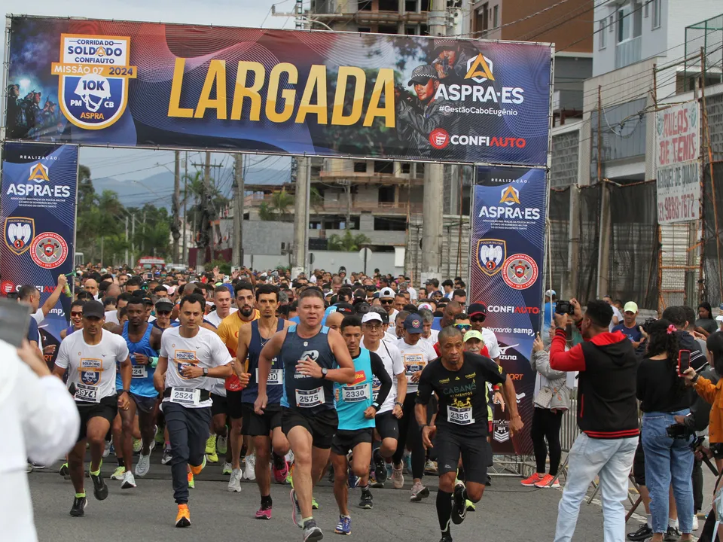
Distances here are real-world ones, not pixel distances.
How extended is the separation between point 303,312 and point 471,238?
509cm

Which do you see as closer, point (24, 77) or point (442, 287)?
point (24, 77)

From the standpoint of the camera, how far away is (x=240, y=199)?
156ft

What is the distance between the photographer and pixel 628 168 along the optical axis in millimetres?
34844

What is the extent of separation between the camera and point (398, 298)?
15.4 metres

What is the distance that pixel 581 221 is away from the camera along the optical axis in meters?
26.1

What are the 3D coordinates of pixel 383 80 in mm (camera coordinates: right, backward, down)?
(278, -12961, -2392)

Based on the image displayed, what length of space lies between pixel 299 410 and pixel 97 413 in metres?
2.03

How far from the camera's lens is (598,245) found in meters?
24.7

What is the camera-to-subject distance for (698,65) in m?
29.6

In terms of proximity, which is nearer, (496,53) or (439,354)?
(439,354)

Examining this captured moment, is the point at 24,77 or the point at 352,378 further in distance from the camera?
the point at 24,77

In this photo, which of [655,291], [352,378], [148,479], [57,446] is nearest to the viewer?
[57,446]

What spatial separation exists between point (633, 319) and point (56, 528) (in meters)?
9.50

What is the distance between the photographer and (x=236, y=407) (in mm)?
11117

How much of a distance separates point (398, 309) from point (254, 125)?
3.84 metres

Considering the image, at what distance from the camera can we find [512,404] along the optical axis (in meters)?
8.82

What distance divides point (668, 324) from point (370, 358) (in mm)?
2989

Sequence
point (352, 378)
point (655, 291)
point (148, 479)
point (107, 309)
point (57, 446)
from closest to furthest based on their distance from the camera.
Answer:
1. point (57, 446)
2. point (352, 378)
3. point (148, 479)
4. point (107, 309)
5. point (655, 291)

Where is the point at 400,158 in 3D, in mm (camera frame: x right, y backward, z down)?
(482, -12852, -1399)

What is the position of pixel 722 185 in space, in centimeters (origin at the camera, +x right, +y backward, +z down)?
(634, -1816, -150)

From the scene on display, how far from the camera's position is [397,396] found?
33.8ft

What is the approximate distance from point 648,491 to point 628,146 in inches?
1078
